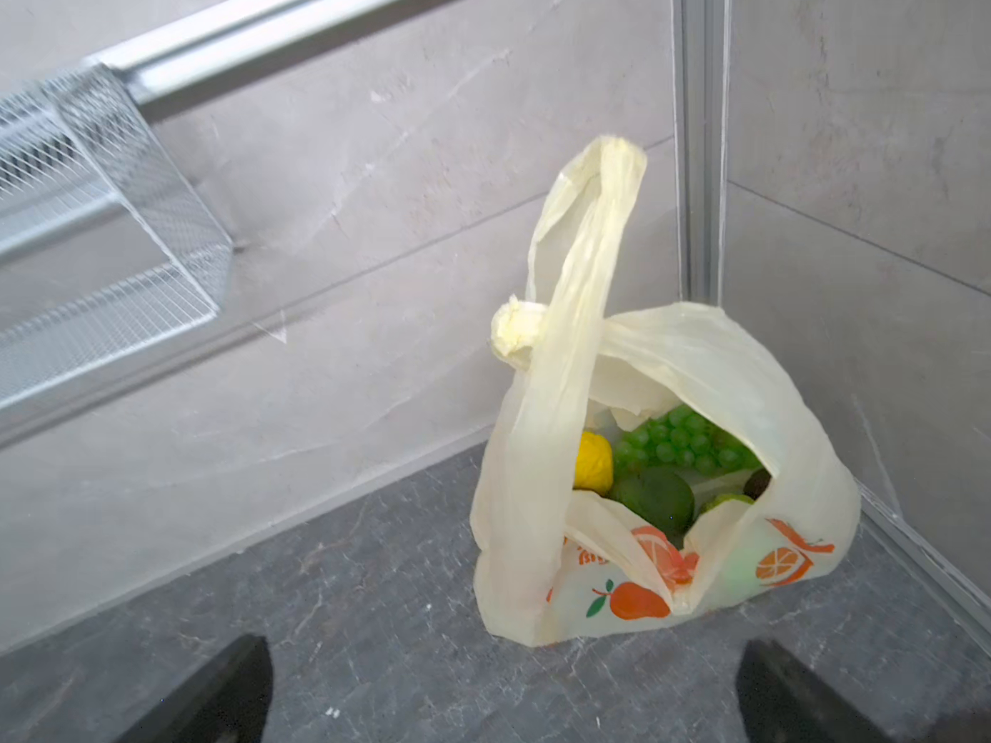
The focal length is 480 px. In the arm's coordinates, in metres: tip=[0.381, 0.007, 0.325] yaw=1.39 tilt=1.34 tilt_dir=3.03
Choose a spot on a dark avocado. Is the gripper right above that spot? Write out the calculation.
Dark avocado: at (656, 495)
Going straight down, the gripper lands: below the picture
Error right in the picture ≈ 0.067 m
Error up in the picture ≈ 0.228 m
Picture right, in the arm's axes = (cos(yaw), sin(yaw)) = (cos(1.39), sin(1.39)) = (0.180, 0.984)
Picture up, in the arm's axes = (-sin(yaw), cos(yaw)) = (-0.984, 0.180)
Move = error right × picture right + error up × picture up = 0.067 × (0.180, 0.984) + 0.228 × (-0.984, 0.180) = (-0.212, 0.107) m
New position = tip + move = (0.381, 0.007) + (-0.212, 0.107) = (0.169, 0.114) m
Distance to move = √((-0.212)² + 0.107²) = 0.237 m
Lined up (within 0.02 m)? 0.237 ≥ 0.02, so no
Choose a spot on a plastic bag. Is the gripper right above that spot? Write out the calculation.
Plastic bag: at (770, 406)
Going straight down, the gripper lands: below the picture
Error right in the picture ≈ 0.093 m
Error up in the picture ≈ 0.097 m
Picture right, in the arm's axes = (cos(yaw), sin(yaw)) = (cos(1.39), sin(1.39)) = (0.180, 0.984)
Picture up, in the arm's axes = (-sin(yaw), cos(yaw)) = (-0.984, 0.180)
Move = error right × picture right + error up × picture up = 0.093 × (0.180, 0.984) + 0.097 × (-0.984, 0.180) = (-0.079, 0.109) m
New position = tip + move = (0.381, 0.007) + (-0.079, 0.109) = (0.302, 0.116) m
Distance to move = √((-0.079)² + 0.109²) = 0.135 m
Lined up (within 0.02 m)? 0.135 ≥ 0.02, so no
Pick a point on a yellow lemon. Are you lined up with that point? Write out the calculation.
Yellow lemon: at (594, 460)
Going straight down, the gripper lands: below the picture
Error right in the picture ≈ 0.018 m
Error up in the picture ≈ 0.269 m
Picture right, in the arm's axes = (cos(yaw), sin(yaw)) = (cos(1.39), sin(1.39)) = (0.180, 0.984)
Picture up, in the arm's axes = (-sin(yaw), cos(yaw)) = (-0.984, 0.180)
Move = error right × picture right + error up × picture up = 0.018 × (0.180, 0.984) + 0.269 × (-0.984, 0.180) = (-0.261, 0.066) m
New position = tip + move = (0.381, 0.007) + (-0.261, 0.066) = (0.120, 0.073) m
Distance to move = √((-0.261)² + 0.066²) = 0.269 m
Lined up (within 0.02 m)? 0.269 ≥ 0.02, so no
